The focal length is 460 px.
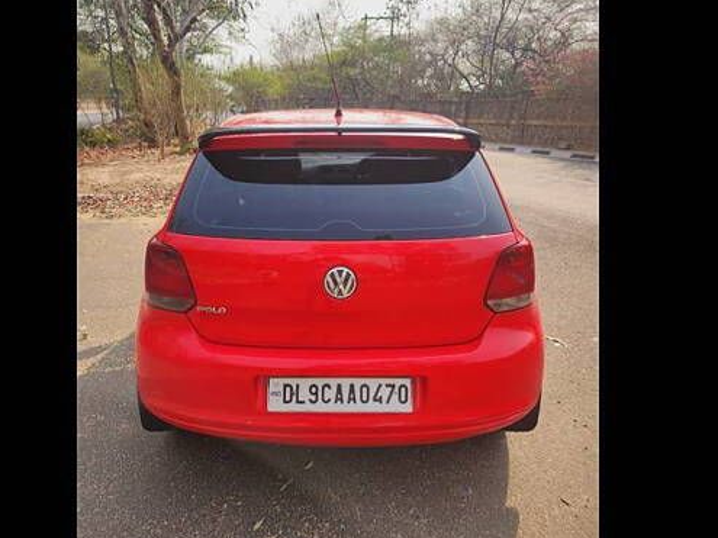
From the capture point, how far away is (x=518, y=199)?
27.6 feet

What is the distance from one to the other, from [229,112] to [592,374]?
56.8 feet

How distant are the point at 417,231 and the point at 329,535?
1185mm

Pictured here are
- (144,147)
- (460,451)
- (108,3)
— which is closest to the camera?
(460,451)

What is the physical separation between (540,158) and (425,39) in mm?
16401

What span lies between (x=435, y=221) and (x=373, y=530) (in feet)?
3.92

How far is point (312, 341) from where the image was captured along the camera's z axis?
64.8 inches

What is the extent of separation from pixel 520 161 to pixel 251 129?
13689 millimetres

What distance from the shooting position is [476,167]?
6.29 ft

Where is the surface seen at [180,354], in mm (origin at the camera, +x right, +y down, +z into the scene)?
(-650, 311, 1647)

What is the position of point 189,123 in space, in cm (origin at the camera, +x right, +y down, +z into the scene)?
(-501, -428, 1311)

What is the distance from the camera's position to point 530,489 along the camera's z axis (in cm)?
202

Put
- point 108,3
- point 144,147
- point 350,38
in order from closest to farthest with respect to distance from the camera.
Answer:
point 144,147 → point 108,3 → point 350,38

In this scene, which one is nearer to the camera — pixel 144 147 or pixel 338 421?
pixel 338 421

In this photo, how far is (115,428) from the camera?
90.6 inches

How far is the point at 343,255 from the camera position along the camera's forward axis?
5.29ft

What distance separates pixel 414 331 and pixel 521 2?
28.1m

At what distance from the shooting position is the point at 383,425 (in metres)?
1.64

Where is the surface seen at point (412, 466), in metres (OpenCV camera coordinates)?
(0.24, 0.88, 2.10)

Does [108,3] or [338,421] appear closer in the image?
[338,421]

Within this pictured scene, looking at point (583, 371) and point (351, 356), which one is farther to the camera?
point (583, 371)

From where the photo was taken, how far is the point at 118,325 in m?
3.46

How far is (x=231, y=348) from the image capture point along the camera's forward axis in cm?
165
